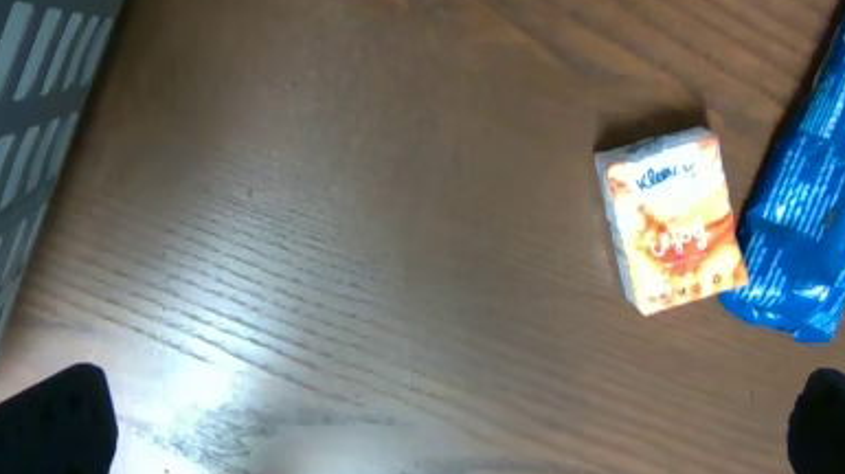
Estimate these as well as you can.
Q: check: width of the small orange box near <659, 174> < 2 cm? Reply YES or NO.
A: NO
Q: distance from the small orange box near <659, 174> to the blue Oreo pack near <810, 209> in cm?
A: about 8.0 cm
